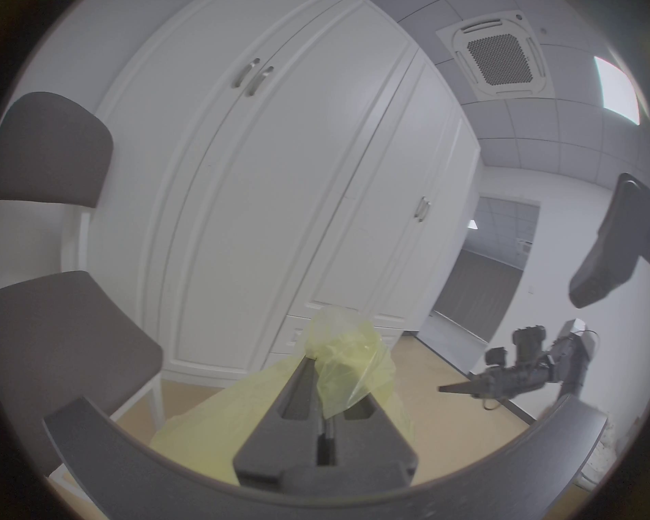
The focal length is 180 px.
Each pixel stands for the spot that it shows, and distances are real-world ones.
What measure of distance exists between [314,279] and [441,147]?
0.859m

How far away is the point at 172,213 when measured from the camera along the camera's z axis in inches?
13.72

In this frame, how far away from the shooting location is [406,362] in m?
1.494

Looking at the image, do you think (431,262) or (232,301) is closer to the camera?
(232,301)

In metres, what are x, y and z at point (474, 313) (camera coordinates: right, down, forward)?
(5.354, 1.920, 5.008)

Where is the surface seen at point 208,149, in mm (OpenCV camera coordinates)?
(-283, -268, 339)

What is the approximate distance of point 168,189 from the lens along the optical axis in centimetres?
32.5

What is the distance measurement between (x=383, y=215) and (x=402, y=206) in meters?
0.112

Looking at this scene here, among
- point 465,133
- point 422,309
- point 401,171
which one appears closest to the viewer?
point 401,171

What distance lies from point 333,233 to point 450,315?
736.1 centimetres

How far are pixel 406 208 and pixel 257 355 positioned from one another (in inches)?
32.72

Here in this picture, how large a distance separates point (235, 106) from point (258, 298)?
541mm

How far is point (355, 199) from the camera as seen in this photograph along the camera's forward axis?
22.22 inches

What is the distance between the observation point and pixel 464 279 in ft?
18.305

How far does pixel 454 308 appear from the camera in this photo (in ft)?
18.648

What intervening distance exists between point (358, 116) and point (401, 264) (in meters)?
0.627

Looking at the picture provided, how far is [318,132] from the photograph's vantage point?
1.440 feet

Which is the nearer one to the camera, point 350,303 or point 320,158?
point 320,158

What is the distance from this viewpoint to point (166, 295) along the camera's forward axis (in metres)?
0.394

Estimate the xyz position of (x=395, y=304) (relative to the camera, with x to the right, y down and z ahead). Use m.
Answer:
(0.365, 0.229, 0.870)

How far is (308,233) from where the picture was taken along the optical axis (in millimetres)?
533

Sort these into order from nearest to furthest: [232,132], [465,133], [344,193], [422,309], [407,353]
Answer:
[232,132] < [344,193] < [465,133] < [407,353] < [422,309]

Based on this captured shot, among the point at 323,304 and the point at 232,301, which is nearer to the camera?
the point at 232,301
